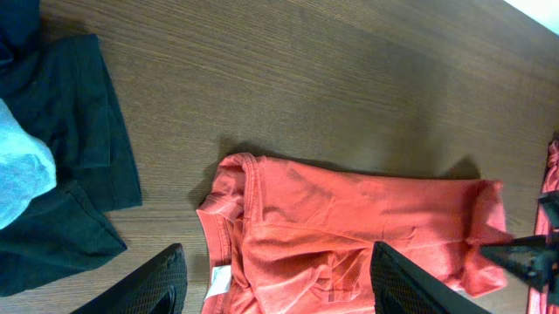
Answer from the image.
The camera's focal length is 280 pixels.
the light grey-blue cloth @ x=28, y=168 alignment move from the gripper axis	left: 180 millimeters, down: 24 millimeters
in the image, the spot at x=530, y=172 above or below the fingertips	above
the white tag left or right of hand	left
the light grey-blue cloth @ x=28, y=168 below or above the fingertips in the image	above
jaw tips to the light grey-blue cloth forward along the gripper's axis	106 millimeters
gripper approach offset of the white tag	148 millimeters
